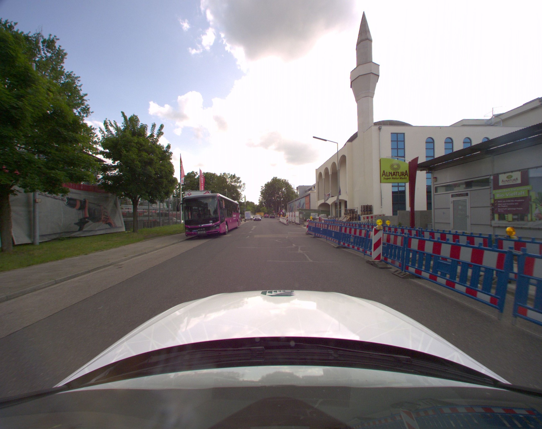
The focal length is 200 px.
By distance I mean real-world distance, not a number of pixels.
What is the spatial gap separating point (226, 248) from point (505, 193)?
46.7 feet

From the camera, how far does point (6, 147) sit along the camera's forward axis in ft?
22.5

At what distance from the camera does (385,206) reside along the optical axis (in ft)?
78.8

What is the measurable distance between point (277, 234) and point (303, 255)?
770 cm

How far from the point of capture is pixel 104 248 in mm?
10028

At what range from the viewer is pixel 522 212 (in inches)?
380

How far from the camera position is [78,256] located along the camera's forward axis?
8.11 metres

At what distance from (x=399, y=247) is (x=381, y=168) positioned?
33.0 ft

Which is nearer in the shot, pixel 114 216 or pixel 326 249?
pixel 326 249

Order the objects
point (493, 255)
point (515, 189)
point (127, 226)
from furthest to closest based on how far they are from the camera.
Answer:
point (127, 226) → point (515, 189) → point (493, 255)

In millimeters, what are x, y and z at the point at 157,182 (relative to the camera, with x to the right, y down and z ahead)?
(-8878, -2268, 15387)

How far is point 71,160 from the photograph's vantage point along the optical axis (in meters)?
8.68

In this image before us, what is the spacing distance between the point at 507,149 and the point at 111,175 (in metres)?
24.0

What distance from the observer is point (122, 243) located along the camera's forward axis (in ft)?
37.6

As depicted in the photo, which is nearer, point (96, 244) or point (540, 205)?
point (540, 205)

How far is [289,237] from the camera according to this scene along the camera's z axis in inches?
524

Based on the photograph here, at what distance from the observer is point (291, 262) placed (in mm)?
6425

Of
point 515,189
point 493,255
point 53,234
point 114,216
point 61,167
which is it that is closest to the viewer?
point 493,255

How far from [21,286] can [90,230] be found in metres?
12.4

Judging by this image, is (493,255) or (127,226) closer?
(493,255)

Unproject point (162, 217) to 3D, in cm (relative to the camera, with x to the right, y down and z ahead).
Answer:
(-1457, 58, 2645)

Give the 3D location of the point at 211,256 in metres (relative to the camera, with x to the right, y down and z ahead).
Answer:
(-2.33, 1.57, 7.52)

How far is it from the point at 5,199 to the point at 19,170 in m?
2.08
